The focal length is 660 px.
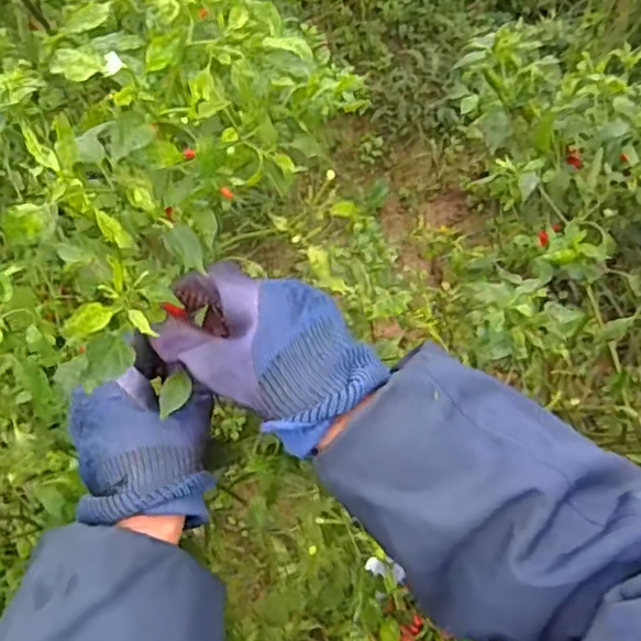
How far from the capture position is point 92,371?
318 millimetres

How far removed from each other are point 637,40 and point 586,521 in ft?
4.67

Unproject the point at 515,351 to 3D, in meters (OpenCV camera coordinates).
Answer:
(0.135, 0.021, 0.470)

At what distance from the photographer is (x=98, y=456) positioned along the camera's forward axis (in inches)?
14.72

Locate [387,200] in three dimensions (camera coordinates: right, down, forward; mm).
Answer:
(180, -325, 1805)

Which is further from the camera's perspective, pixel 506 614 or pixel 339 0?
pixel 339 0

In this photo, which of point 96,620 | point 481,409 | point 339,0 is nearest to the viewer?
point 96,620

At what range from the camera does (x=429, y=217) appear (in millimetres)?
1780

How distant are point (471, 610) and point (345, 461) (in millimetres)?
98

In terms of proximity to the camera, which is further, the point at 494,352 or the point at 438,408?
the point at 494,352

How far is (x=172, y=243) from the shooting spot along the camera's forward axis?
34.9cm

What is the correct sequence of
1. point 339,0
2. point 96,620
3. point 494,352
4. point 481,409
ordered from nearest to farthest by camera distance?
point 96,620
point 481,409
point 494,352
point 339,0

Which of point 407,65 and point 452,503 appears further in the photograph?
point 407,65

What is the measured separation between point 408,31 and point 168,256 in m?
1.88

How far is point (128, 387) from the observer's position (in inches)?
14.76

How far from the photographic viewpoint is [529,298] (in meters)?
0.49

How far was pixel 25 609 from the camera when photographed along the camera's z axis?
0.33 m

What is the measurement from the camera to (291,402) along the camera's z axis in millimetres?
346

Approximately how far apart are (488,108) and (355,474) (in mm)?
409

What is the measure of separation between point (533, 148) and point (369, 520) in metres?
0.40

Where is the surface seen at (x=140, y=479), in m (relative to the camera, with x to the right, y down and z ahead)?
(-0.101, 0.089, 0.367)

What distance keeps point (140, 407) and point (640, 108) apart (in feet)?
1.54

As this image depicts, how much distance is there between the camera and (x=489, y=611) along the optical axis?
0.34 meters
